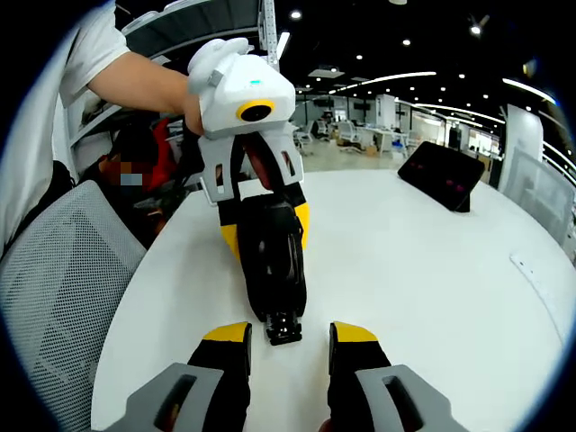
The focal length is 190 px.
the small hook at column 284, row 330 depth: 129 mm
Distance (the small hook at column 284, row 330, the spot at column 235, row 84): 182 mm
the spot at column 144, row 313 distance from viewpoint: 147 mm
measured depth of the spot at column 404, row 102: 3890 mm
